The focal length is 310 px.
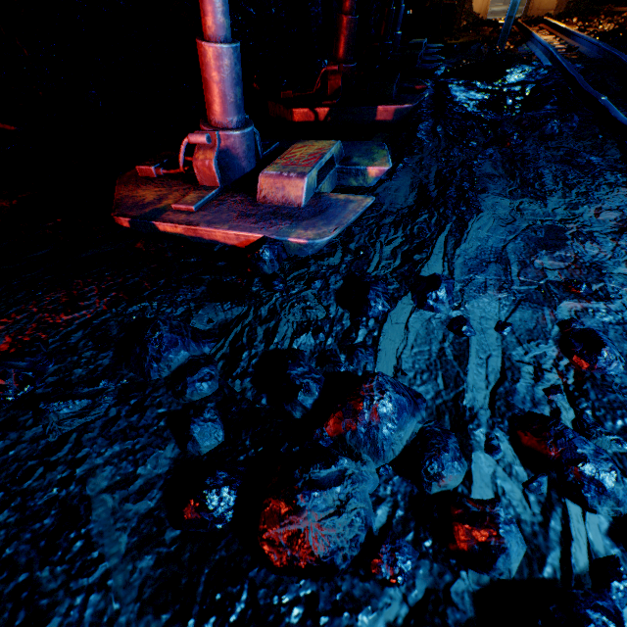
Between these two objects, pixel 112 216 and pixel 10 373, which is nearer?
pixel 10 373

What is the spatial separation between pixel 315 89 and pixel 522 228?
3.70 m

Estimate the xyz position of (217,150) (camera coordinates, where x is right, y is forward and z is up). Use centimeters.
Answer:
(-67, 217, 113)

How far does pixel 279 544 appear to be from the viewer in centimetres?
77

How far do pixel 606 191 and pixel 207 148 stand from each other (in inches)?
110

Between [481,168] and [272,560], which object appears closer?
[272,560]

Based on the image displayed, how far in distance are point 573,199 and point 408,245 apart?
1329 millimetres

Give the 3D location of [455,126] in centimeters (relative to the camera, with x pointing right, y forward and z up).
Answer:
(160, 355, 211)

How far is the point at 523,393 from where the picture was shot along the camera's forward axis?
1.15 metres

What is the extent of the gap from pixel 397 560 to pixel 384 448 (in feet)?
0.91

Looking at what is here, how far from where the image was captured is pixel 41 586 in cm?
74

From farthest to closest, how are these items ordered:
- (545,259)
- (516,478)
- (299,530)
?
(545,259) → (516,478) → (299,530)

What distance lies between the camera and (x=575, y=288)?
145 cm

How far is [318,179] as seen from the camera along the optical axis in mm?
2293

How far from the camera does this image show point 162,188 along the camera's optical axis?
7.93 feet

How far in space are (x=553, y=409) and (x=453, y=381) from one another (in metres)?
0.33

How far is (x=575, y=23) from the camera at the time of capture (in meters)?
11.4

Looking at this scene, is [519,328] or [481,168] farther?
[481,168]

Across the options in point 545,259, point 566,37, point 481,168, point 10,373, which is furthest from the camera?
point 566,37

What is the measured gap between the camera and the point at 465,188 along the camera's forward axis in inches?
91.4

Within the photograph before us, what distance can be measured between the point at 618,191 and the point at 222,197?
2753 millimetres

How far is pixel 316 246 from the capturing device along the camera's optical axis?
174 cm

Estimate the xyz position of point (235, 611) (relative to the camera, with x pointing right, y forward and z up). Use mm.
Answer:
(-181, 729, -694)
